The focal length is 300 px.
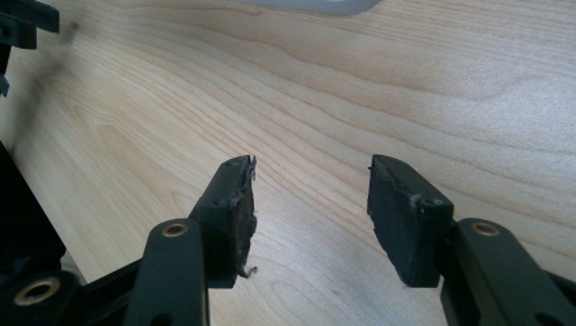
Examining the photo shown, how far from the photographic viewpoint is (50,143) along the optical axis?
33.2cm

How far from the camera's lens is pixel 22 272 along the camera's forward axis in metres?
0.357

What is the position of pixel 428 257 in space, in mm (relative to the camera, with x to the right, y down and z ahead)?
(35, 23, 73)

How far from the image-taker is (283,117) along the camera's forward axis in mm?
157

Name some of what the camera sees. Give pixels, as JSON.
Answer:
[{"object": "rack", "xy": [306, 7]}]

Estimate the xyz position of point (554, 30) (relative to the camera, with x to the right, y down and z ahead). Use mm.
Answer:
(89, -44, 98)

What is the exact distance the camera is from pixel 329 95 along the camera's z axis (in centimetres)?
14.3

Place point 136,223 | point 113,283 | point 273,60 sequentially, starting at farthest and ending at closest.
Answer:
point 136,223 → point 273,60 → point 113,283

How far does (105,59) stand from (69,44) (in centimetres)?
9.2

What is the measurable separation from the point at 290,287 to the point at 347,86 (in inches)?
4.03

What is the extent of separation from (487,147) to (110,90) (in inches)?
11.23

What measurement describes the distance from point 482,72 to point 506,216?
5.3 cm

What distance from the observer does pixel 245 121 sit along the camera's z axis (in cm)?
17.2

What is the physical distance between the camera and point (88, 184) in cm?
27.4

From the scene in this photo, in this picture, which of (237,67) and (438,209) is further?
(237,67)

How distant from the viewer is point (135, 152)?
0.234 meters

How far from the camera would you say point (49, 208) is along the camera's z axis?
32.2 cm

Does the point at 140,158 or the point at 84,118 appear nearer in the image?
the point at 140,158
